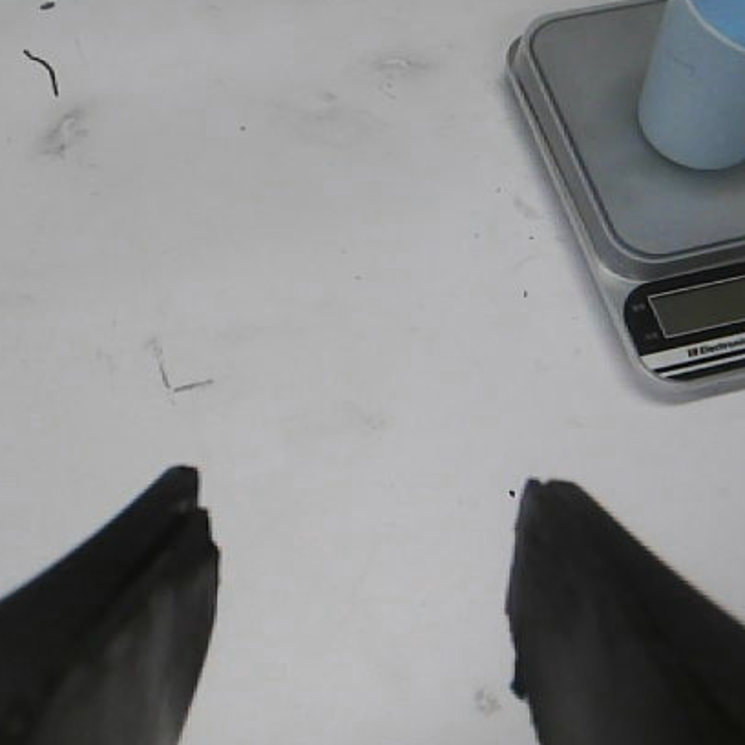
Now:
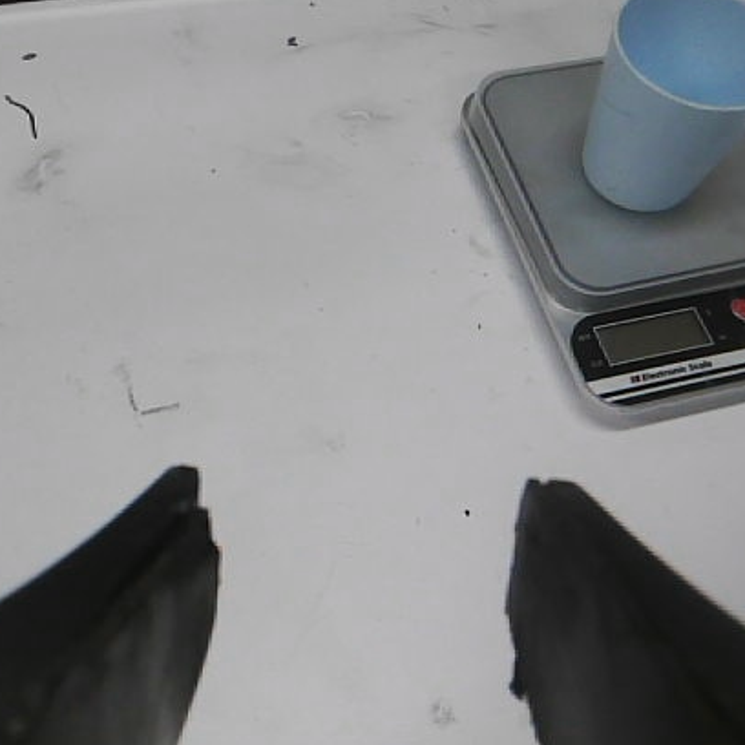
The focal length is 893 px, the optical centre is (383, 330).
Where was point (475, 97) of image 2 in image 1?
[522, 43]
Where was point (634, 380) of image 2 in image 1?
[691, 354]
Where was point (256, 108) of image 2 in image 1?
[287, 58]
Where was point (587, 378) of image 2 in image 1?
[640, 352]
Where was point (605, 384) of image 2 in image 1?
[660, 358]
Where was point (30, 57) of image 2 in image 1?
[48, 6]
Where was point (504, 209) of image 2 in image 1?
[553, 166]
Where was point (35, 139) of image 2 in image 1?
[56, 97]
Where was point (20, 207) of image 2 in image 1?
[44, 170]
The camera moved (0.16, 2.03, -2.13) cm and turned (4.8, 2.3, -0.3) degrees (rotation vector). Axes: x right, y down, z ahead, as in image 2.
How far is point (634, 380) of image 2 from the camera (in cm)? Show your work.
In image 1: (691, 354)
Lens distortion: small
With the camera's turn undone = (691, 354) rotated by (-4.8, -2.3, 0.3) degrees = (653, 430)
Shift in y = 430 - 380 = 50 px
Pixels from centre = 430 - 330 = 100 px
Depth = (focal length * move down - pixels from centre * move ahead) / shift = (893 * 2.03 - 100 * (-2.13)) / 50 = (1812.79 - (-213)) / 50 = 2025.79 / 50 = 40.5 cm
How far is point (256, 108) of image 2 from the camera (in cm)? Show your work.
In image 1: (287, 58)
Lens distortion: small
With the camera's turn undone = (287, 58) rotated by (-4.8, -2.3, 0.3) degrees = (254, 136)
Shift in y = 136 - 108 = 28 px
Pixels from centre = 136 - 330 = -194 px
Depth = (focal length * move down - pixels from centre * move ahead) / shift = (893 * 2.03 - (-194) * (-2.13)) / 28 = (1812.79 - 413.22) / 28 = 1399.57 / 28 = 50.0 cm
